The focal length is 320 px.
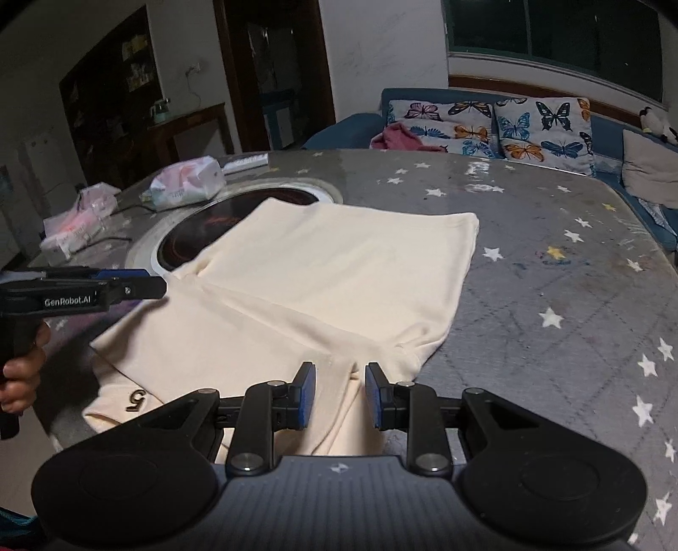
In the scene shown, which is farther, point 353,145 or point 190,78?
point 190,78

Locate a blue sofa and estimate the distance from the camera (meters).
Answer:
[351, 123], 1.475 meters

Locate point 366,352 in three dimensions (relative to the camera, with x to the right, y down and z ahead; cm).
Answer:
(1.6, 3.5, 18.1)

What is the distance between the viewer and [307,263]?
0.969ft

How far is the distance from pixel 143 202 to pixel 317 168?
1.267ft

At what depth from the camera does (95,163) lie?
2815 millimetres

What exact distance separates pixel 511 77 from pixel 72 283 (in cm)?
254.2

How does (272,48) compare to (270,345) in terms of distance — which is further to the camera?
(272,48)

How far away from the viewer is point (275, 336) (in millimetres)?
216

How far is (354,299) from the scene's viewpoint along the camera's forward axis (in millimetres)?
246

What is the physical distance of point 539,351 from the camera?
188mm

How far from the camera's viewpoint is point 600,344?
179mm

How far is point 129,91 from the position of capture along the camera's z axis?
2.310 meters

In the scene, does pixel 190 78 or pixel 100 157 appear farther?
pixel 100 157

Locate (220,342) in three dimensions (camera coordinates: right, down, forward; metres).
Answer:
(-0.087, 0.036, 0.218)

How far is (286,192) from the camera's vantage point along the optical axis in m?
0.470

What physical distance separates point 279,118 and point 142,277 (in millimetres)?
3384

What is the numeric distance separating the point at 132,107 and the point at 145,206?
3241mm
